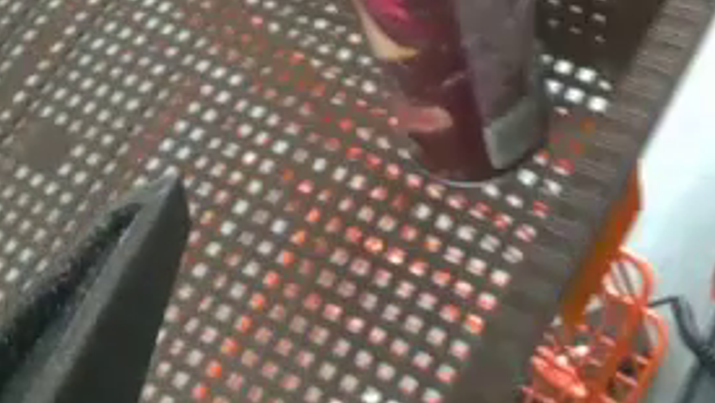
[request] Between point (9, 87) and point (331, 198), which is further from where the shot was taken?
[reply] point (9, 87)
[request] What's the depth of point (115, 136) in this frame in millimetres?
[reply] 425
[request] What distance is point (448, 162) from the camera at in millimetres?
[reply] 335
